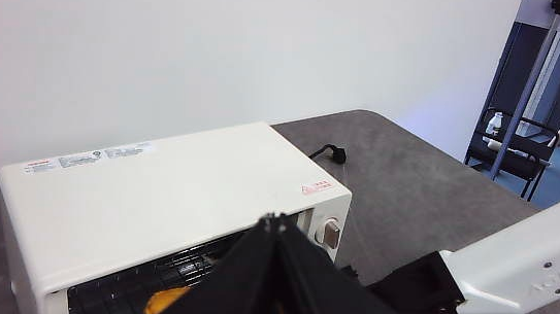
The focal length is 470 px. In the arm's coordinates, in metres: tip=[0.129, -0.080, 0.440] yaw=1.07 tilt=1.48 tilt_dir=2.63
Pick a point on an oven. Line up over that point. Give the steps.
Oven: at (165, 186)
Spot straight below the gripper: below the image
Error right in the image ≈ -0.093 m
Error up in the image ≈ 0.348 m
Image right, in the arm's axes = (cos(yaw), sin(yaw)) = (cos(1.07), sin(1.07)) = (0.480, 0.877)
Image up, in the arm's axes = (-sin(yaw), cos(yaw)) = (-0.877, 0.480)
Move = error right × image right + error up × image up = -0.093 × (0.480, 0.877) + 0.348 × (-0.877, 0.480) = (-0.350, 0.085) m
New position = tip + move = (0.129, -0.080) + (-0.350, 0.085) = (-0.221, 0.005) m
Length of the move = √((-0.350)² + 0.085²) = 0.360 m
Lined up already (within 0.02 m)? 0.360 ≥ 0.02, so no
